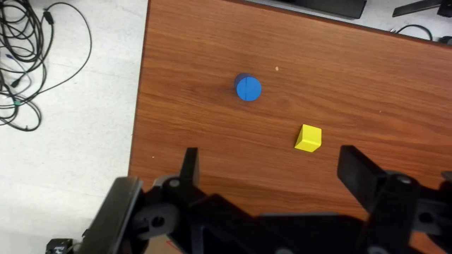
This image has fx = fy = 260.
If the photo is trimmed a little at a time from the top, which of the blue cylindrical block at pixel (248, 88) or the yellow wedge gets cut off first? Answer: The blue cylindrical block.
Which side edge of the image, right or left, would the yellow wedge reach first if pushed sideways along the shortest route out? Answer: Right.
